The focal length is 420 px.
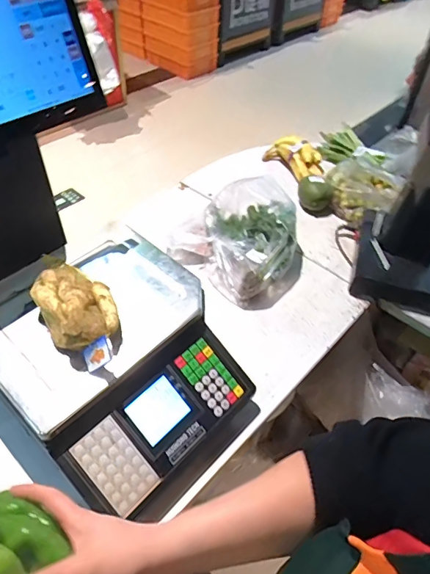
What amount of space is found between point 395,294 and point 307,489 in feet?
2.04

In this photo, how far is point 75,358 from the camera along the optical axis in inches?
24.55

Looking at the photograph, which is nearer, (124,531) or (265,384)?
(124,531)

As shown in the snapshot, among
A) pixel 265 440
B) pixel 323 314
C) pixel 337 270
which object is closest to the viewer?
pixel 323 314

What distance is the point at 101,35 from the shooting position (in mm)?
2429

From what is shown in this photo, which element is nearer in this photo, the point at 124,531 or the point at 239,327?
the point at 124,531

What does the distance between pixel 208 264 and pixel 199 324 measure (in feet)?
0.92

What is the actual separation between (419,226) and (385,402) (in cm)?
42.7

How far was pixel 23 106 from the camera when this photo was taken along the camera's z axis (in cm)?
58.2

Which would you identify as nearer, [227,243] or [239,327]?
[239,327]

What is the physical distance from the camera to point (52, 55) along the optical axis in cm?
58.7

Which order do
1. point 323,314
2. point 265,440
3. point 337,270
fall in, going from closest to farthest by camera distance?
point 323,314 → point 337,270 → point 265,440

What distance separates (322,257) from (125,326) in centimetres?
54.6

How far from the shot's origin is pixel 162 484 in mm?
621

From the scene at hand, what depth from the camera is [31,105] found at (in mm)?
591

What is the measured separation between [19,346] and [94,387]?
144mm

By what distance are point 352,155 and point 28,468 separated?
1135mm

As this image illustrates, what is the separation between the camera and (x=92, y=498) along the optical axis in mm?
579

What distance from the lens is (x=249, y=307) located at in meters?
0.92

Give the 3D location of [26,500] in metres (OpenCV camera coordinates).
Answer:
(-0.178, 0.201, 0.393)

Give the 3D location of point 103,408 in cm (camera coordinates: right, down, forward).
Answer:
(-16.4, 18.0, 61.6)

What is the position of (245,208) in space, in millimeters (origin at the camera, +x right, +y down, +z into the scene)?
(71, -183, 976)

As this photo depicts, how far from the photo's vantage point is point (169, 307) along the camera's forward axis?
28.25 inches
